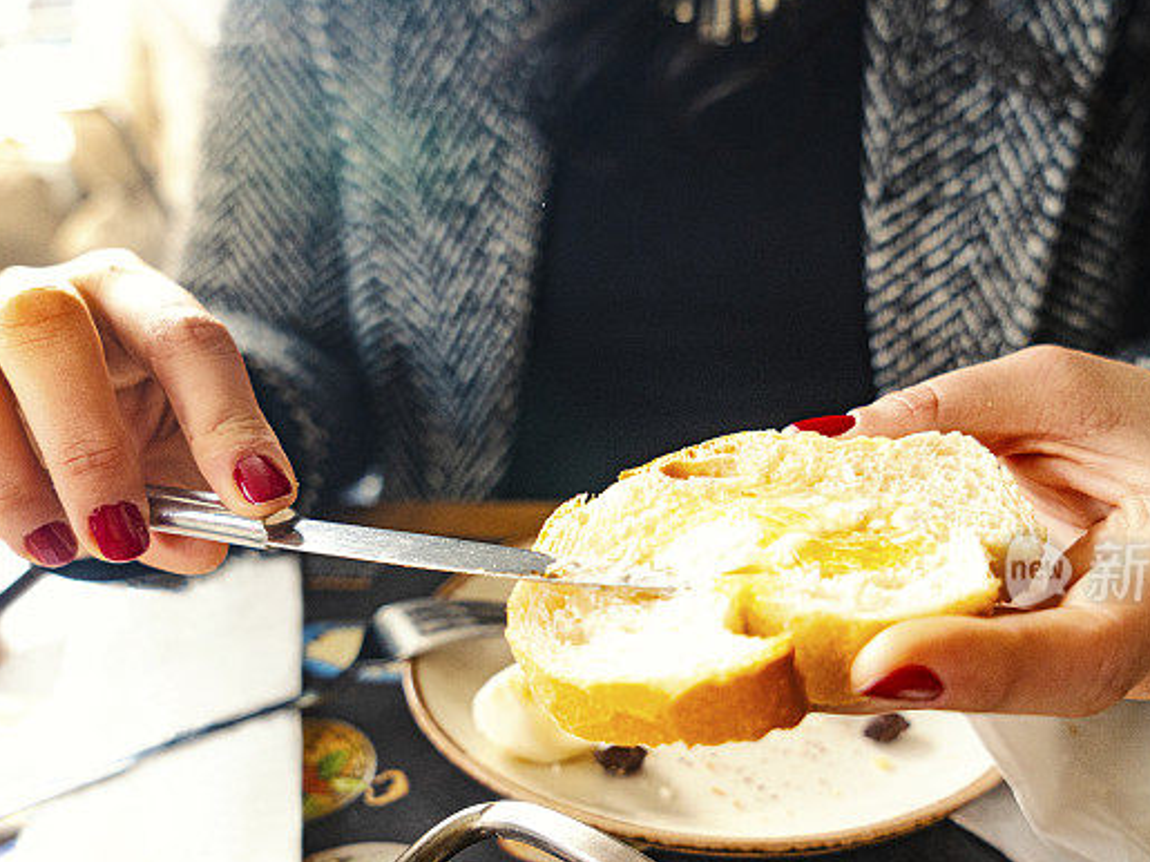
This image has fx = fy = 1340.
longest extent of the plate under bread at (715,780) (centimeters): 16.9
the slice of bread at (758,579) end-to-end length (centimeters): 12.8
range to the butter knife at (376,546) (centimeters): 29.9
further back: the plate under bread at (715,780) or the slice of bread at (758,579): plate under bread
